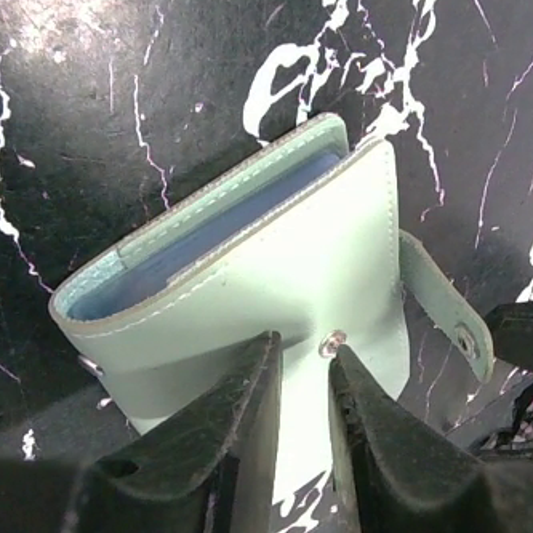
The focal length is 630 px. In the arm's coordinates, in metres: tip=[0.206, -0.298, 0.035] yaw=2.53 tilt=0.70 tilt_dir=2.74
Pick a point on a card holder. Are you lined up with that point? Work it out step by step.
Card holder: at (290, 247)
Where the gripper would land if lowered vertically: (295, 345)
Gap right in the picture ≈ -0.001 m
Gap up in the picture ≈ 0.032 m
Picture right, in the arm's axes = (cos(yaw), sin(yaw)) = (cos(2.53), sin(2.53)) = (-0.819, 0.574)
Picture up, in the arm's axes = (-sin(yaw), cos(yaw)) = (-0.574, -0.819)
Move = gap right · picture right + gap up · picture up = -0.001 · (-0.819, 0.574) + 0.032 · (-0.574, -0.819) = (-0.018, -0.027) m
Goal = tip + move = (0.206, -0.298) + (-0.018, -0.027) = (0.188, -0.325) m
Length of the move = √((-0.018)² + (-0.027)²) = 0.032 m
Lined up (within 0.02 m)? 0.032 ≥ 0.02, so no
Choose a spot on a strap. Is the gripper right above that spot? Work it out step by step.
Strap: at (428, 284)
Where the gripper would land if lowered vertically: (295, 345)
Gap right in the picture ≈ 0.040 m
Gap up in the picture ≈ 0.000 m
Picture right, in the arm's axes = (cos(yaw), sin(yaw)) = (cos(2.53), sin(2.53)) = (-0.819, 0.574)
Picture up, in the arm's axes = (-sin(yaw), cos(yaw)) = (-0.574, -0.819)
Move = gap right · picture right + gap up · picture up = 0.040 · (-0.819, 0.574) + 0.000 · (-0.574, -0.819) = (-0.033, 0.023) m
Goal = tip + move = (0.206, -0.298) + (-0.033, 0.023) = (0.173, -0.275) m
Length of the move = √((-0.033)² + 0.023²) = 0.040 m
Lined up (within 0.02 m)? 0.040 ≥ 0.02, so no
